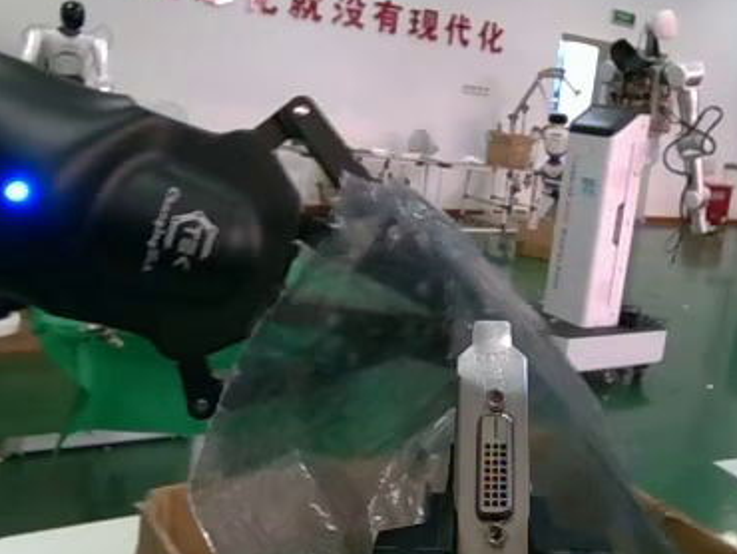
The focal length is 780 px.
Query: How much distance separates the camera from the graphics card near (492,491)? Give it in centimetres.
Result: 13.5
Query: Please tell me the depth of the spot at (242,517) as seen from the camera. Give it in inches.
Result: 7.7
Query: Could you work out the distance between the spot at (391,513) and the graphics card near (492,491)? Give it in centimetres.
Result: 5.0
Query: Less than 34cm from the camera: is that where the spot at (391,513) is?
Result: Yes.
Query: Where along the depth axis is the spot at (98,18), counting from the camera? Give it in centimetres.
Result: 500.8
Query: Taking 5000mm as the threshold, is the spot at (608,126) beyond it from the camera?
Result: No.
